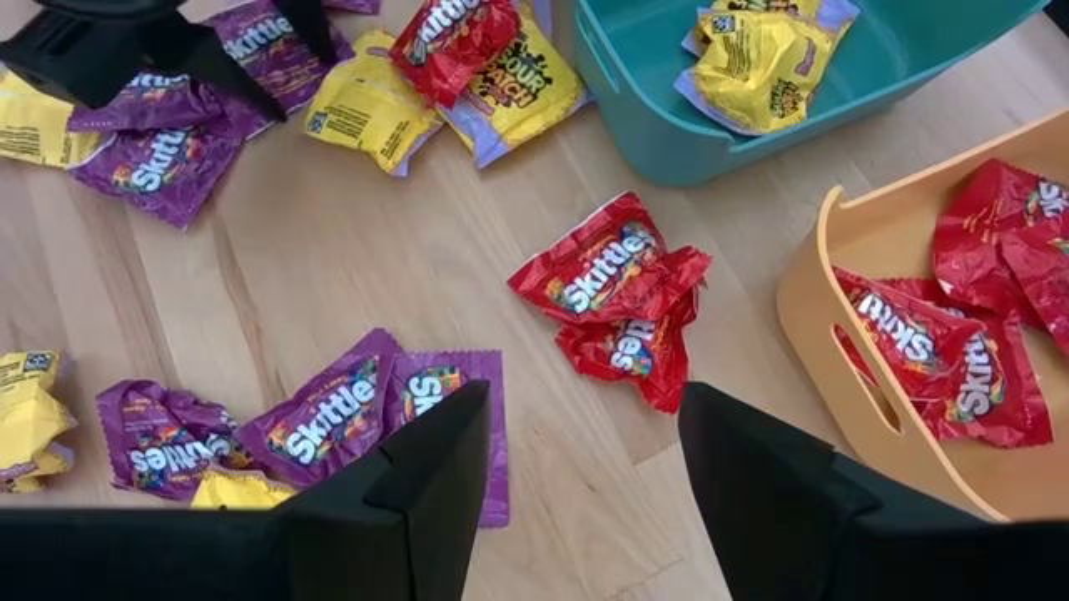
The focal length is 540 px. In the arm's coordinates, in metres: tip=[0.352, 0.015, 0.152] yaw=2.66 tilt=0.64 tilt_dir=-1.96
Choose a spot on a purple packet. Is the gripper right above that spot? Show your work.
Purple packet: pixel (431, 374)
Spot straight below the gripper: (578, 434)
Offset right in the image ≈ -0.070 m
Offset up in the image ≈ 0.028 m
Image right, in the arm's axes = (cos(yaw), sin(yaw)) = (cos(2.66), sin(2.66)) = (-0.886, 0.463)
Image up, in the arm's axes = (-sin(yaw), cos(yaw)) = (-0.463, -0.886)
Move = offset right × image right + offset up × image up = -0.070 × (-0.886, 0.463) + 0.028 × (-0.463, -0.886) = (0.049, -0.057) m
Goal = tip + move = (0.352, 0.015) + (0.049, -0.057) = (0.401, -0.042) m
Length of the move = √(0.049² + (-0.057)²) = 0.075 m
Lined up (within 0.02 m)? 0.075 ≥ 0.02, so no
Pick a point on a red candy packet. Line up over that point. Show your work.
Red candy packet: pixel (607, 277)
Spot straight below the gripper: (578, 434)
Offset right in the image ≈ 0.015 m
Offset up in the image ≈ 0.072 m
Image right, in the arm's axes = (cos(yaw), sin(yaw)) = (cos(2.66), sin(2.66)) = (-0.886, 0.463)
Image up, in the arm's axes = (-sin(yaw), cos(yaw)) = (-0.463, -0.886)
Move = offset right × image right + offset up × image up = 0.015 × (-0.886, 0.463) + 0.072 × (-0.463, -0.886) = (-0.047, -0.057) m
Goal = tip + move = (0.352, 0.015) + (-0.047, -0.057) = (0.305, -0.042) m
Length of the move = √((-0.047)² + (-0.057)²) = 0.074 m
Lined up before moving (within 0.02 m)? 0.074 ≥ 0.02, so no
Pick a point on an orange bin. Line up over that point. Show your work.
Orange bin: pixel (871, 236)
Spot straight below the gripper: (578, 434)
Offset right in the image ≈ 0.155 m
Offset up in the image ≈ 0.100 m
Image right, in the arm's axes = (cos(yaw), sin(yaw)) = (cos(2.66), sin(2.66)) = (-0.886, 0.463)
Image up, in the arm's axes = (-sin(yaw), cos(yaw)) = (-0.463, -0.886)
Move = offset right × image right + offset up × image up = 0.155 × (-0.886, 0.463) + 0.100 × (-0.463, -0.886) = (-0.184, -0.017) m
Goal = tip + move = (0.352, 0.015) + (-0.184, -0.017) = (0.168, -0.002) m
Length of the move = √((-0.184)² + (-0.017)²) = 0.185 m
Lined up before moving (within 0.02 m)? 0.185 ≥ 0.02, so no
